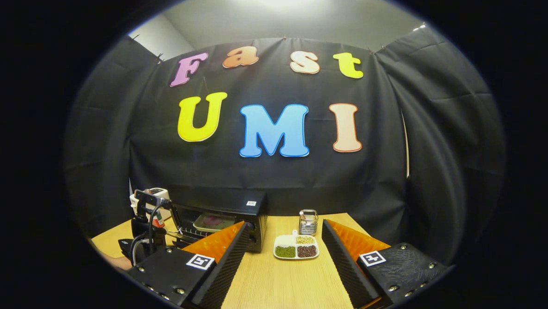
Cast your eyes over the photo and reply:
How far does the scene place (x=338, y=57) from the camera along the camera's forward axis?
0.75 metres

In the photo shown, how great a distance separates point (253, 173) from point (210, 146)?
0.28m

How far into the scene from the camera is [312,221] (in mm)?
469

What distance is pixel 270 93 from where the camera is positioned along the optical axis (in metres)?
0.72

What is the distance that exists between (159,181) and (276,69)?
3.462 feet

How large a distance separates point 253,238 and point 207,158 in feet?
1.68

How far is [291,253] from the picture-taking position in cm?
37.3

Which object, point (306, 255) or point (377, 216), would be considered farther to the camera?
point (377, 216)

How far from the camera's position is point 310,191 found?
0.69m

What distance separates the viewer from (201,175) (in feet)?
2.38

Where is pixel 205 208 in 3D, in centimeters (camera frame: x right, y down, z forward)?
(-20.9, 18.2, 39.0)

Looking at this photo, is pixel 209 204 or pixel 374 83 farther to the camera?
pixel 374 83

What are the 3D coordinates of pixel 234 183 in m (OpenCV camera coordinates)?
(-0.199, 0.162, 0.711)

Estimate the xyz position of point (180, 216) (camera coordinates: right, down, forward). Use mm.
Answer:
(-335, 240, 409)

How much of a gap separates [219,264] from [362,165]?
0.79 m

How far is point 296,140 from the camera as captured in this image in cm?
69.5

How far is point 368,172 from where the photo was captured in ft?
2.24

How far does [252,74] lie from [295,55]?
1.085 feet

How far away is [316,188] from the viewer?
0.69m

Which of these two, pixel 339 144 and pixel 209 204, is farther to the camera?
pixel 339 144

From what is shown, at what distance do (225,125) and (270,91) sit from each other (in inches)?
12.11
